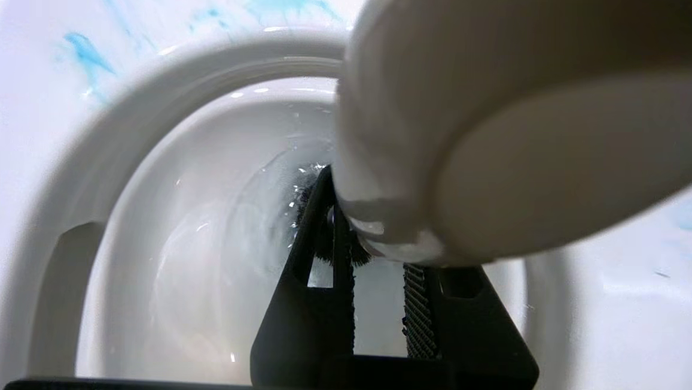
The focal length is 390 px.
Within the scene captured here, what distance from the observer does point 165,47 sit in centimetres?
17.6

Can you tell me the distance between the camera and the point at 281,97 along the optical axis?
0.245m

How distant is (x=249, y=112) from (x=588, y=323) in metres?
0.223

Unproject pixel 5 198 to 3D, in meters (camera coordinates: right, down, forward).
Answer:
(-0.168, 0.002, 0.185)

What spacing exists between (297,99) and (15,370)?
21.7 centimetres

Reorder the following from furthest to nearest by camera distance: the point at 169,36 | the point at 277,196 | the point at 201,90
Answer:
the point at 277,196, the point at 201,90, the point at 169,36

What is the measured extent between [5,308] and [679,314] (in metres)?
0.329

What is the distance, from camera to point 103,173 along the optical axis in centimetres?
21.6

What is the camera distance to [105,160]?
0.209 metres

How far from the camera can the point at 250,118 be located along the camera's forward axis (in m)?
0.261

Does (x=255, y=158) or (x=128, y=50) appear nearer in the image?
(x=128, y=50)

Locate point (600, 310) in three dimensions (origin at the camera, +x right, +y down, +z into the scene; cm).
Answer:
(11.9, 5.4, 18.2)

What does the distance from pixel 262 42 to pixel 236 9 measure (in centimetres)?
1.8

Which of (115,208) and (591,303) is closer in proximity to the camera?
(591,303)

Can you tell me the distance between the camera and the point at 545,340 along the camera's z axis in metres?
0.204

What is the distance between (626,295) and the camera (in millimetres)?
181

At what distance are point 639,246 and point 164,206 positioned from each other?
28.4 centimetres

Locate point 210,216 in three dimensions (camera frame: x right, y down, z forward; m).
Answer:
(-0.110, 0.017, 0.310)

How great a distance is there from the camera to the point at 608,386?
18.4cm

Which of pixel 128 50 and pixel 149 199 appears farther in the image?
pixel 149 199

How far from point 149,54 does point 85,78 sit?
34 millimetres

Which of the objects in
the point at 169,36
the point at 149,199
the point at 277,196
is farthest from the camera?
the point at 277,196

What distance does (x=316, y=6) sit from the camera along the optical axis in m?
0.170
